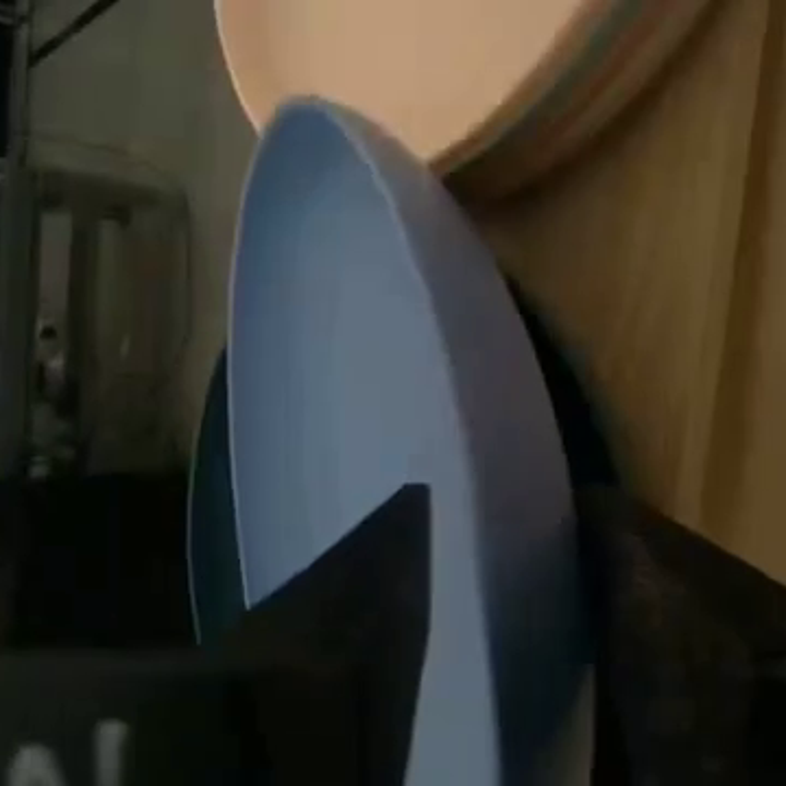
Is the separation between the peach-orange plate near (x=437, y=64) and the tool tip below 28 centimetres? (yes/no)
yes

